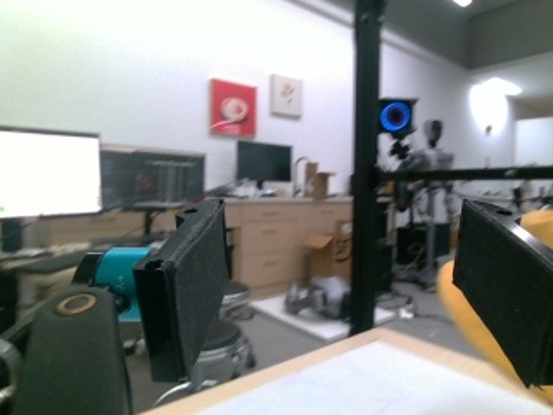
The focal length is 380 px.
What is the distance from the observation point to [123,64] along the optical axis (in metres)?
3.10

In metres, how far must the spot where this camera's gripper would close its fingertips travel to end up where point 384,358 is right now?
0.60

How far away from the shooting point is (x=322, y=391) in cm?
53.4

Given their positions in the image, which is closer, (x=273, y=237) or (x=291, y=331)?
(x=291, y=331)

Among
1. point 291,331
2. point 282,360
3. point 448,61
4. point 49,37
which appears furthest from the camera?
point 448,61

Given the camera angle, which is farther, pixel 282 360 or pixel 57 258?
pixel 282 360

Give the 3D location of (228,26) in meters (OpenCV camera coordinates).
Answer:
(-0.450, -1.737, 3.641)

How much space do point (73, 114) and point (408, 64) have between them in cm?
426.6

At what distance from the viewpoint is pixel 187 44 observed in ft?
11.19

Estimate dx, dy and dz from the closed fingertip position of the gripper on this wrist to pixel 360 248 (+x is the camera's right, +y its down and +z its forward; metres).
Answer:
(0.334, 0.163, 1.435)

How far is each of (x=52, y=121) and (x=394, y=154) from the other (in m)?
2.55

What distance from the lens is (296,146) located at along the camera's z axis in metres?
4.13

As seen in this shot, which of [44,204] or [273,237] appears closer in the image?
[44,204]

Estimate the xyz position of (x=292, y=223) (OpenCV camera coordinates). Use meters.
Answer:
(0.158, 0.151, 3.443)

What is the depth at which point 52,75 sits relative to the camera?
2.83 m

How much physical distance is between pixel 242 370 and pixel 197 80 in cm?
257.6

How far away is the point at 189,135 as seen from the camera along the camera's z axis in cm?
342.9

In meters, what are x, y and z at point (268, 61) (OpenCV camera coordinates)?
(-0.074, -1.522, 3.920)

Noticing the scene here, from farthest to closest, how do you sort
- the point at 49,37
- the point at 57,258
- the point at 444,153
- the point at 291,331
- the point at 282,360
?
1. the point at 444,153
2. the point at 49,37
3. the point at 291,331
4. the point at 282,360
5. the point at 57,258

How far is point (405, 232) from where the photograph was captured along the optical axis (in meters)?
4.17

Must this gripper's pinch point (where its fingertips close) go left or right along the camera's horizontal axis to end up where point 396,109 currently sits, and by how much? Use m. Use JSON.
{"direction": "right", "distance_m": 0.411}

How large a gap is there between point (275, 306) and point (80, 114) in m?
2.07

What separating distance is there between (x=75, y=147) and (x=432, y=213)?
10.539 feet

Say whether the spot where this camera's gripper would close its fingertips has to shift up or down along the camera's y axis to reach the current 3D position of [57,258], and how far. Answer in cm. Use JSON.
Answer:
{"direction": "down", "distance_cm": 18.3}

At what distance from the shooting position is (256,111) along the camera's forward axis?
3.84 meters

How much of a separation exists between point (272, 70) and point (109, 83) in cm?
162.4

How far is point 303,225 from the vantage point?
3515mm
